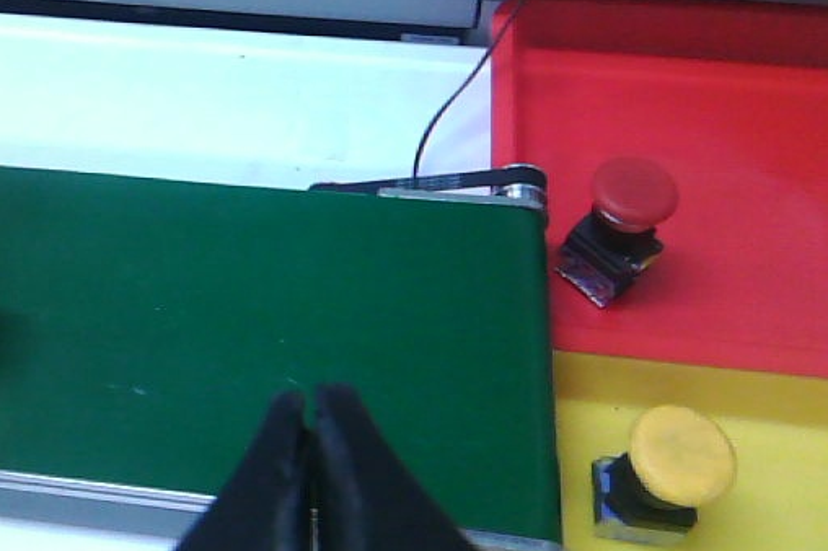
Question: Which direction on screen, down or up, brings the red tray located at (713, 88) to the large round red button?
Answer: Down.

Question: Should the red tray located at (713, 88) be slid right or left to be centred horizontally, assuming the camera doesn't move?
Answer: Left.

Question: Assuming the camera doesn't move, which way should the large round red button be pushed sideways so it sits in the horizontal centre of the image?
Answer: Left.

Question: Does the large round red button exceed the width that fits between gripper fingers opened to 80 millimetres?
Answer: No.

